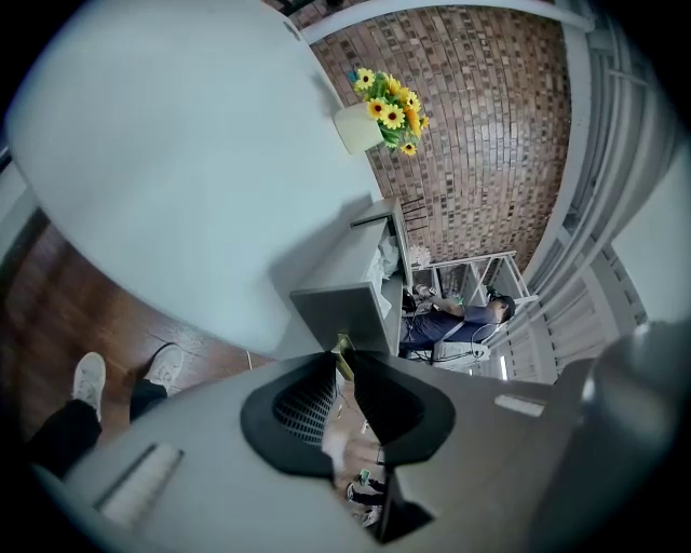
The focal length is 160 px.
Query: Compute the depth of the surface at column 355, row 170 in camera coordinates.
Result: 0.312 m
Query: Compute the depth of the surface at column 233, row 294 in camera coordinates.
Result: 0.079 m
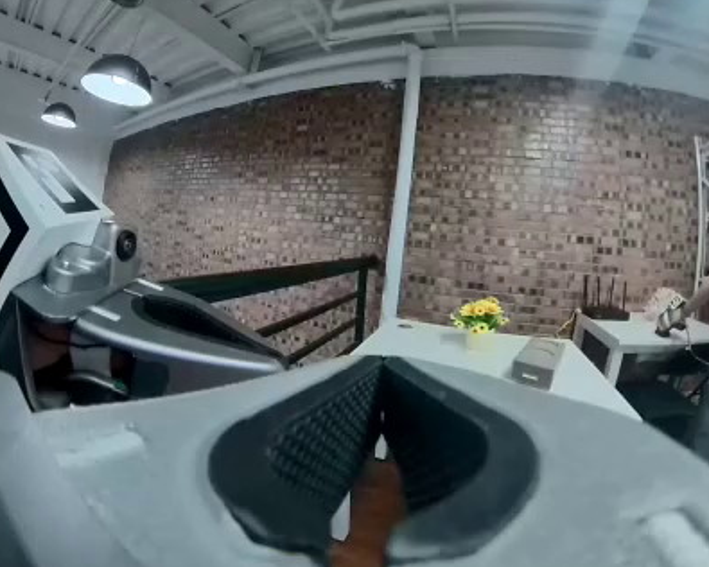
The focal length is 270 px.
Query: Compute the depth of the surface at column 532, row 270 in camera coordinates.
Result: 1.514 m
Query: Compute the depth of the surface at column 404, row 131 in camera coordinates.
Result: 1.552 m
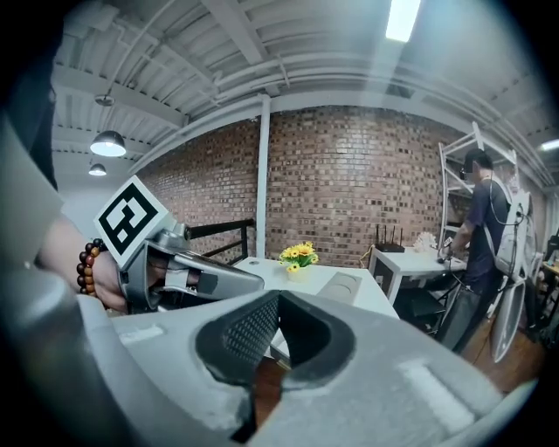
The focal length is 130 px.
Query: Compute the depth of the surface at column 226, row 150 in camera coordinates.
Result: 1.622 m
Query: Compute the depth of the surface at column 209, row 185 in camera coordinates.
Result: 1.762 m
